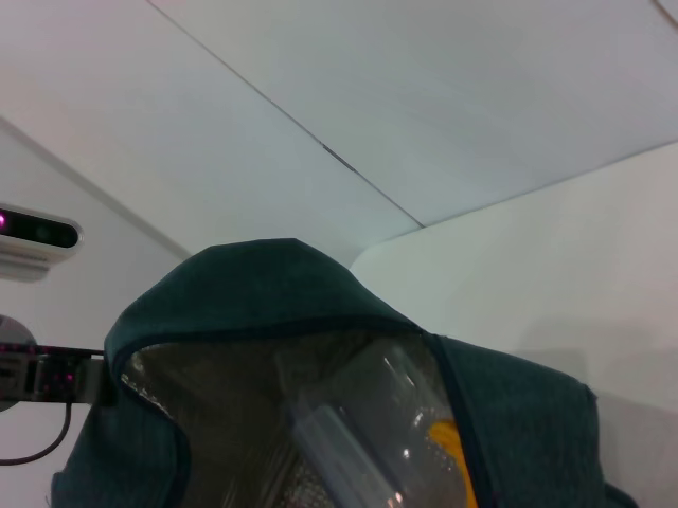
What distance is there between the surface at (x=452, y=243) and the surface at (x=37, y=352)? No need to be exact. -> roughly 44cm
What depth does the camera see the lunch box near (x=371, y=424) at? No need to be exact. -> roughly 30cm
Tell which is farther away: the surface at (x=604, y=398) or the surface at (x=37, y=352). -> the surface at (x=604, y=398)
